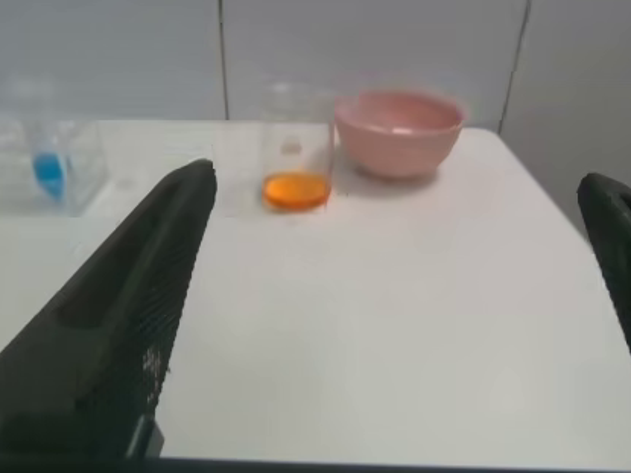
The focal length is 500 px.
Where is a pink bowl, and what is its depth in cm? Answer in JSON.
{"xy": [397, 145], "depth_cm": 50.3}
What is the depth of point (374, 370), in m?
0.326
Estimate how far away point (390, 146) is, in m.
0.506
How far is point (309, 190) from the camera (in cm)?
51.3
